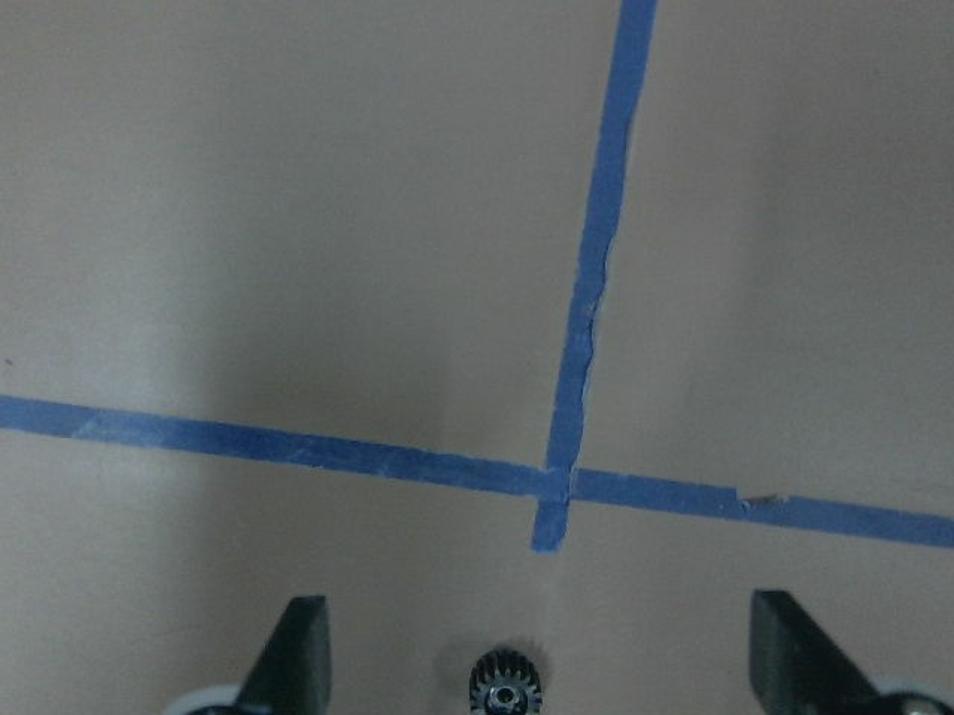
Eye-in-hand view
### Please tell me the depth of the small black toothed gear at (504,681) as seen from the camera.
Around 21 cm.

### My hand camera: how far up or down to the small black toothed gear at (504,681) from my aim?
Moving 4 cm down aligns it.

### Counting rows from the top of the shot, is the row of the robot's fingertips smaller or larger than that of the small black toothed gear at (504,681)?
The row number is smaller for the robot's fingertips.

